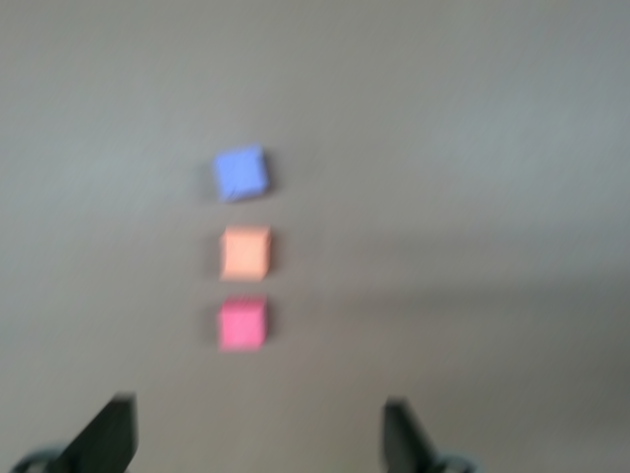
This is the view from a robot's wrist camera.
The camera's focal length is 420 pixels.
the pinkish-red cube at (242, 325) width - 0.066 m
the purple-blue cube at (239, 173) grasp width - 0.065 m
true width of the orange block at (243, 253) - 0.063 m
